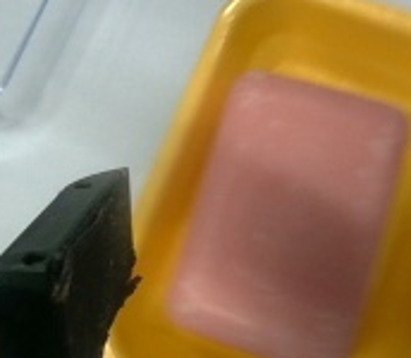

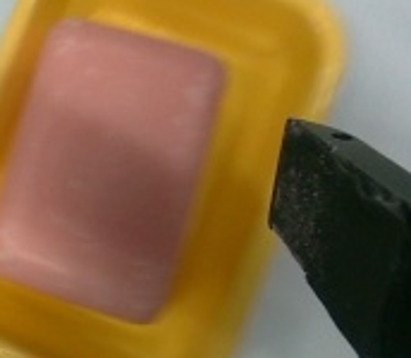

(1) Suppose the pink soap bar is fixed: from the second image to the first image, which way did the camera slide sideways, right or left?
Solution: Left.
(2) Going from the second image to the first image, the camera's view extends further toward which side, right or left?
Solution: Left.
